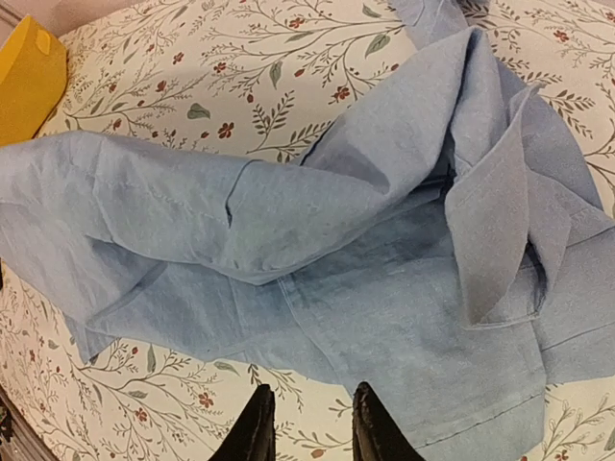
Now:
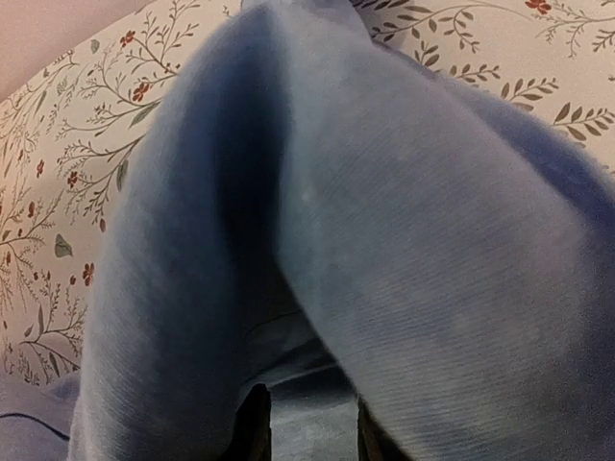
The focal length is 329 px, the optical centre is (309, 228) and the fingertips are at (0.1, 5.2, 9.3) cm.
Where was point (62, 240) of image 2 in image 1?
[200, 107]
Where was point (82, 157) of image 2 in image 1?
[233, 54]
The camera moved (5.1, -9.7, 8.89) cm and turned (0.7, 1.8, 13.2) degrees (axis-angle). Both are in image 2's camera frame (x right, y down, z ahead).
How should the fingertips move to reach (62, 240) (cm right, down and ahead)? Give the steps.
Match in image 1: (200, 107)
Lens distortion: too large to triangulate
Depth ≈ 20.6 cm
Right of the camera ≈ -19.2 cm
Down from the camera ≈ 0.9 cm
From the fingertips = (right, down, depth) - fingertips = (-19.2, 0.9, 20.6) - (0.1, 5.2, 9.3) = (-19.3, -4.3, 11.3) cm
Between the fingers? no
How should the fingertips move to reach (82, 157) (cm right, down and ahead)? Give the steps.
Match in image 1: (233, 54)
Lens distortion: too large to triangulate
Depth ≈ 21.0 cm
Right of the camera ≈ -17.8 cm
Down from the camera ≈ -5.6 cm
From the fingertips = (right, down, depth) - fingertips = (-17.8, -5.6, 21.0) - (0.1, 5.2, 9.3) = (-17.9, -10.8, 11.7) cm
Between the fingers? no
